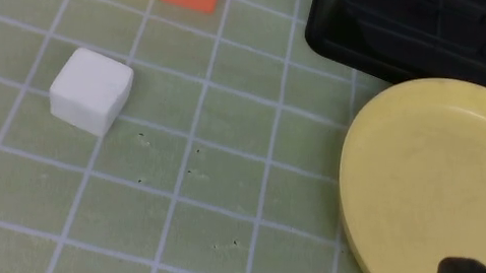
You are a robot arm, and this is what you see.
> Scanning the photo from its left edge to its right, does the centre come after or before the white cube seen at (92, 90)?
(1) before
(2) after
2
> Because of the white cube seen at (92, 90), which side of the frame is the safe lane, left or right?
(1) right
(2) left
1
